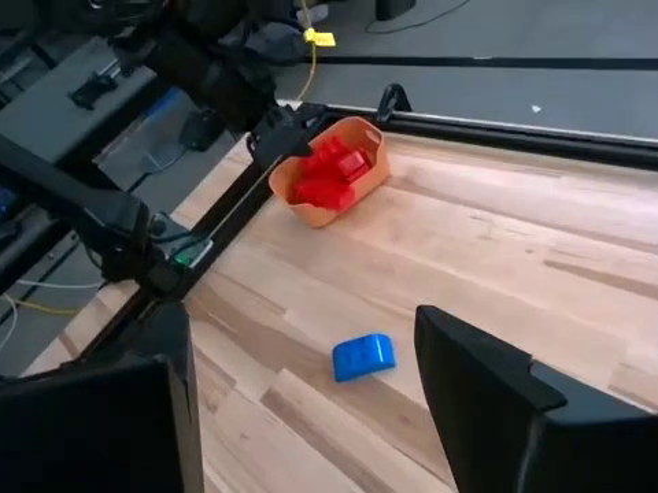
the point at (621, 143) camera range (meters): 0.472
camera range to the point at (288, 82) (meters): 2.841
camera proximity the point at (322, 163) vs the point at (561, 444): point at (561, 444)
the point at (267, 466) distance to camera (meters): 0.426
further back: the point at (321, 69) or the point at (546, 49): point at (321, 69)
